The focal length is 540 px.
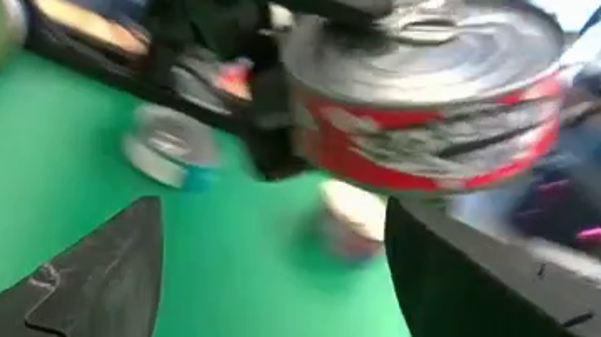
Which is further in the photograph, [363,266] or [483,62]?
[363,266]

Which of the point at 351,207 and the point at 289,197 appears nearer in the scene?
the point at 351,207

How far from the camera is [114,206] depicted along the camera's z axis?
16.67 inches

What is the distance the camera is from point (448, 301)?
8.7 cm

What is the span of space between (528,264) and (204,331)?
0.325 m

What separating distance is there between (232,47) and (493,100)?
141 mm

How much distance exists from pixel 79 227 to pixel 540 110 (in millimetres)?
320

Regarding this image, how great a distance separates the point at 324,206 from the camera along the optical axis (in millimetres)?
544

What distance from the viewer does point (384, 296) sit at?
1.759ft

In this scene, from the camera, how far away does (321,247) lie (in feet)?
1.778

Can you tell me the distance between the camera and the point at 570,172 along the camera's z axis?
135.18 inches

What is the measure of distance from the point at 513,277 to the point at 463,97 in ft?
0.306

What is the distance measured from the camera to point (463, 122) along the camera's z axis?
162 mm

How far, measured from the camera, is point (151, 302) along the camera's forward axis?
0.093 meters

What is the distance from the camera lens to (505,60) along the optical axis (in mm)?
173

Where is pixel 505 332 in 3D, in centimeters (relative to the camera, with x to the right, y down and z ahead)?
(2.5, 2.1, 7.3)

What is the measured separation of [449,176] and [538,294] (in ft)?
0.330

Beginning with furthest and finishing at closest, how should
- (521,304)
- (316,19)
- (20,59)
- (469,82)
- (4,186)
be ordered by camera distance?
1. (20,59)
2. (4,186)
3. (316,19)
4. (469,82)
5. (521,304)

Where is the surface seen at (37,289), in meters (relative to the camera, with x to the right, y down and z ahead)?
(-0.033, 0.015, 0.065)

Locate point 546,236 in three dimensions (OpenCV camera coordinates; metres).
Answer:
(1.393, 0.379, 3.316)

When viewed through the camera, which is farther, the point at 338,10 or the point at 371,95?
the point at 338,10

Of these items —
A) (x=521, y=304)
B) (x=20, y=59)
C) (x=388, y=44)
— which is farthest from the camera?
(x=20, y=59)

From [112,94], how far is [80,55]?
0.052m
